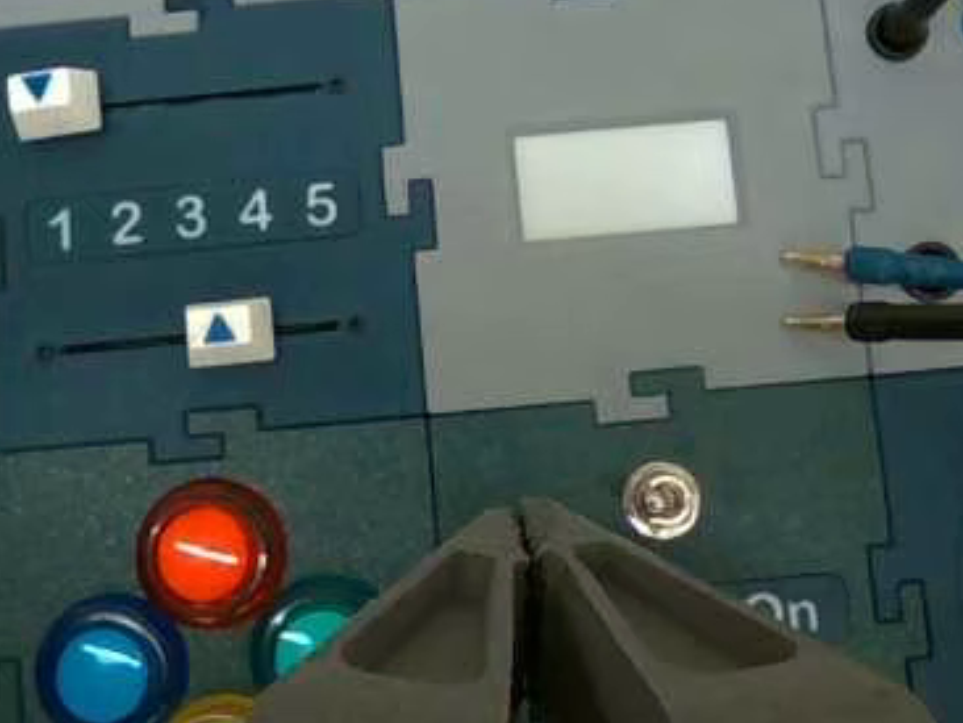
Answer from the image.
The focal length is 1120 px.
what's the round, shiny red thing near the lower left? a red push button
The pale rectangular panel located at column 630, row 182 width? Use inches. 1.0 inches
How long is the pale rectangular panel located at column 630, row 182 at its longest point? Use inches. 2.0 inches
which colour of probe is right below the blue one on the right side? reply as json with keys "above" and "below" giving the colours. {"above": "blue", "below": "black"}
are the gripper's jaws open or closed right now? the jaws look closed, with their tips together.
